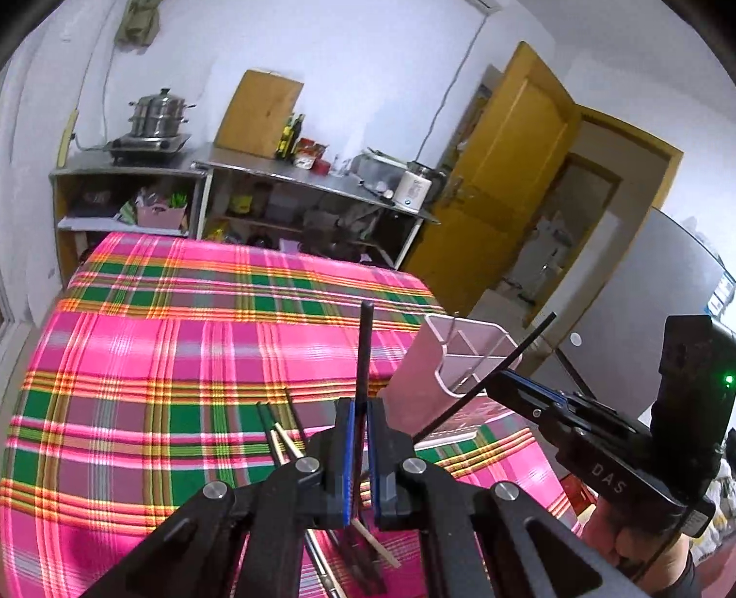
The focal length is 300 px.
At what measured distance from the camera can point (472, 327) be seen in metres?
0.379

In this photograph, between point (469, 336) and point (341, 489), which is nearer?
point (341, 489)

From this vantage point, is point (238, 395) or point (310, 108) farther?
point (310, 108)

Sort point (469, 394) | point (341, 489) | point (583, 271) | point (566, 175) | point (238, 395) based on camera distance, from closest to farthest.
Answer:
point (341, 489)
point (469, 394)
point (238, 395)
point (583, 271)
point (566, 175)

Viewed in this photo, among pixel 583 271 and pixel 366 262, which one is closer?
pixel 366 262

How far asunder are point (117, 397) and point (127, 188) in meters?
1.183

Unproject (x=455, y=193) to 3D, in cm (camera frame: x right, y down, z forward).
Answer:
(47.7, -58.7, 151.9)

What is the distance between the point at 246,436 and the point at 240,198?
1.375m

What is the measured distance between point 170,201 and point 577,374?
5.882 ft

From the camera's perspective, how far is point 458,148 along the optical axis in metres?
1.468

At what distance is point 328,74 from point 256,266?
1.330 m

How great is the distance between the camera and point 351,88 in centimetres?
132.2

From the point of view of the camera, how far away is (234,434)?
26.2cm

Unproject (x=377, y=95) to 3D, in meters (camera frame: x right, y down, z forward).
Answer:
(0.057, -1.148, 1.387)

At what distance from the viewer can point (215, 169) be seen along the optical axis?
3.367 ft

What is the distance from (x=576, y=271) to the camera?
2.489 m

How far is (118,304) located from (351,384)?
1.175 ft

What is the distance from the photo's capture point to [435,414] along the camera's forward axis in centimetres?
30.1

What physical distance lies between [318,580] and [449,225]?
1.702m

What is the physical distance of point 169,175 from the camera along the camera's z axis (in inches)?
36.74

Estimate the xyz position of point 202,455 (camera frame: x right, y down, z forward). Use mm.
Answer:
(-161, 147, 227)

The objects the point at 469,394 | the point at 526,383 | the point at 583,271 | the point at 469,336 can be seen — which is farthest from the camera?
the point at 583,271

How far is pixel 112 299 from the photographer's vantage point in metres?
0.313
